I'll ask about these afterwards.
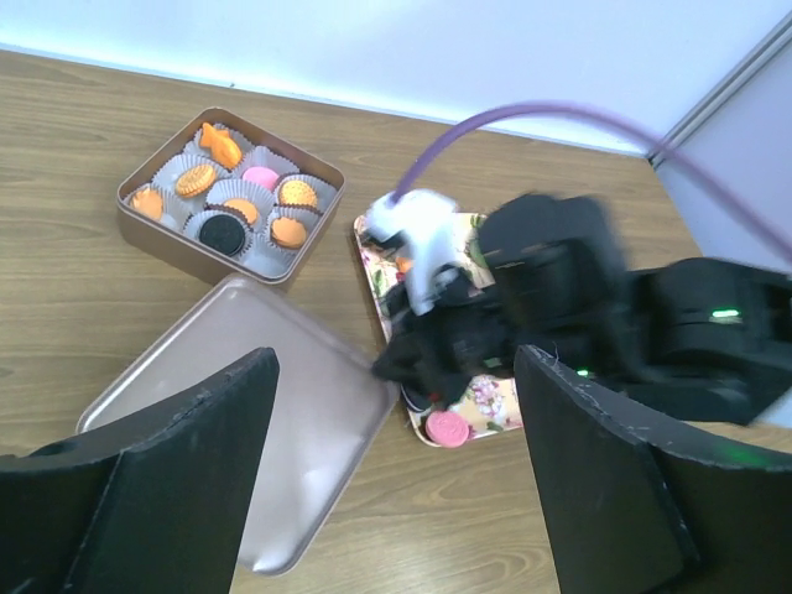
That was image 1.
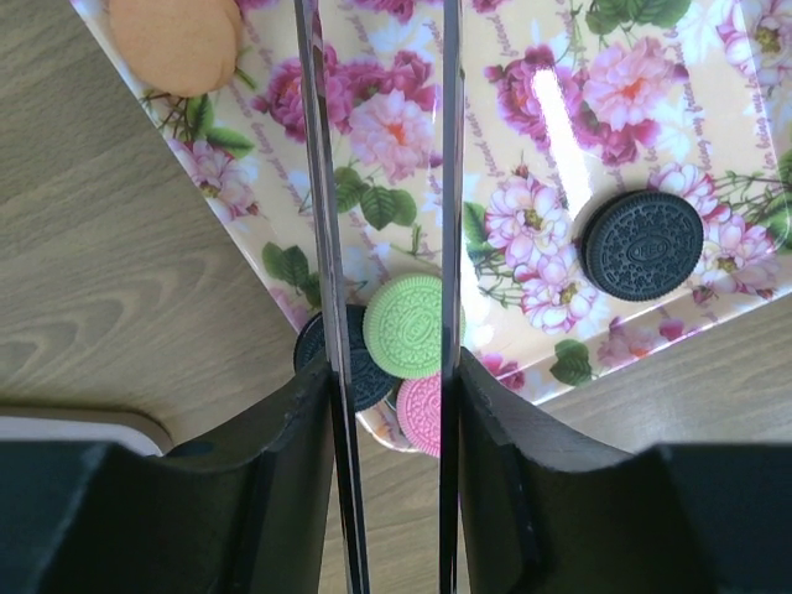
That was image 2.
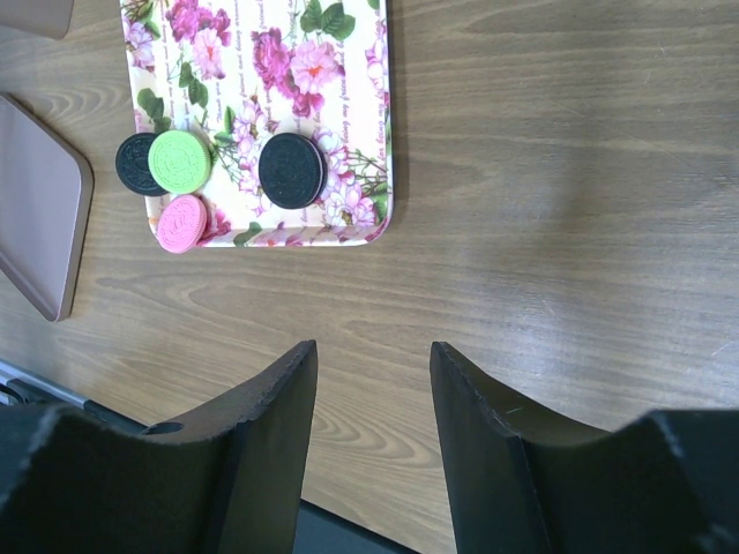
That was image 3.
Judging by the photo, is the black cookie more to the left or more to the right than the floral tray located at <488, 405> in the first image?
Left
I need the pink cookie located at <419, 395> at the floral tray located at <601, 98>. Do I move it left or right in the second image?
Right
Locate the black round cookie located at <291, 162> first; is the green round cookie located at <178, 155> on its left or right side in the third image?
Left
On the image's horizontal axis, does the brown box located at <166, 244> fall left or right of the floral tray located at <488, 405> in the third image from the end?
Left
